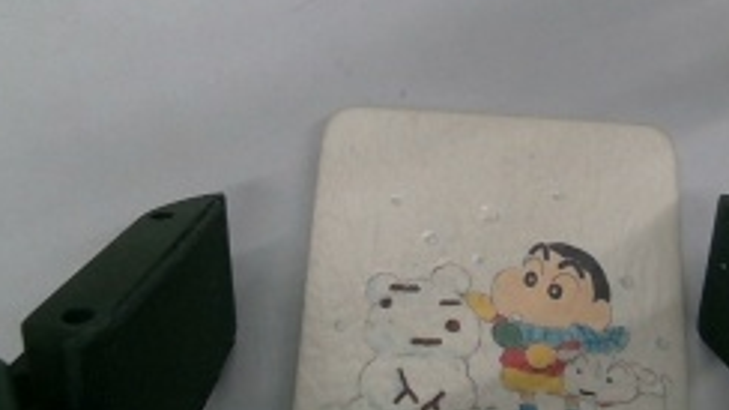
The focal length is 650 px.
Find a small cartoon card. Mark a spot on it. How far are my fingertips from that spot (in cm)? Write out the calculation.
Where the fingertips would meet: pixel (485, 239), depth ≈ 11.2 cm
Small cartoon card: pixel (491, 378), depth ≈ 10.0 cm
Ahead = object depth - fingertip depth = 10.0 - 11.2 = -1.2 cm
Right of the fingertips ≈ 0.0 cm
Down from the fingertips ≈ 2.1 cm
Straight-line distance = sqrt(ahead^2 + right^2 + down^2) = sqrt((-1.2)^2 + 0.0^2 + 2.1^2) = 2.4 cm
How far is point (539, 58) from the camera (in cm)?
11.7
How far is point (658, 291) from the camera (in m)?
0.104
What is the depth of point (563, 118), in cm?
11.4
